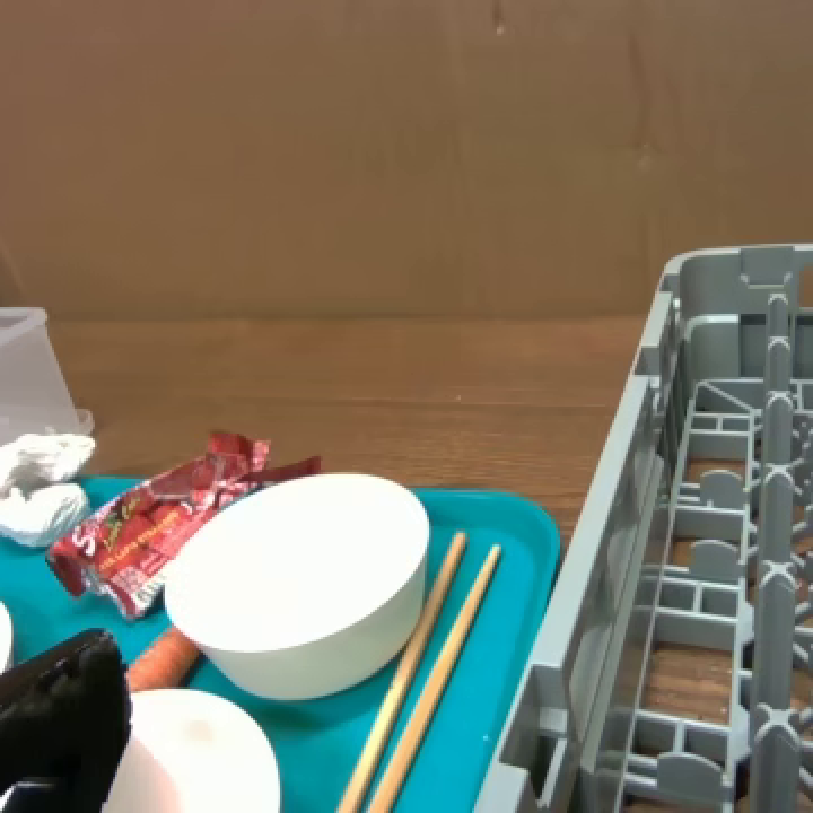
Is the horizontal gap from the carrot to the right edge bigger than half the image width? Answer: Yes
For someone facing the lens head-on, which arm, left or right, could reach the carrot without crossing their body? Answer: Right
